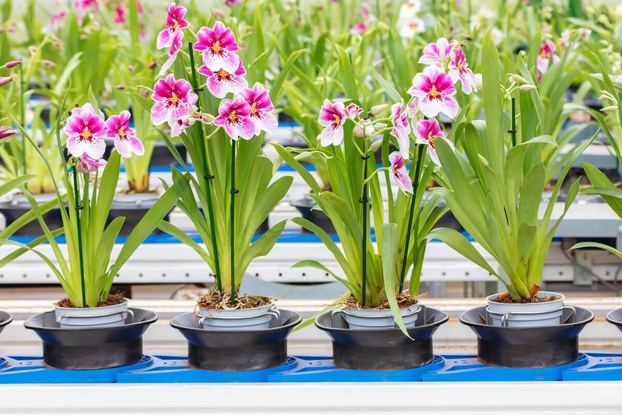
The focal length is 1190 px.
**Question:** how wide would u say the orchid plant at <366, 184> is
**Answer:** 27 cm

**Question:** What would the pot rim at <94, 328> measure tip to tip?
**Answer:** 20 cm

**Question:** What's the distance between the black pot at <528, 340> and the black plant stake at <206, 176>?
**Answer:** 55 cm

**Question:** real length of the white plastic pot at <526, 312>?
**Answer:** 12 cm

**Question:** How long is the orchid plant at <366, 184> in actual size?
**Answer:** 41 cm

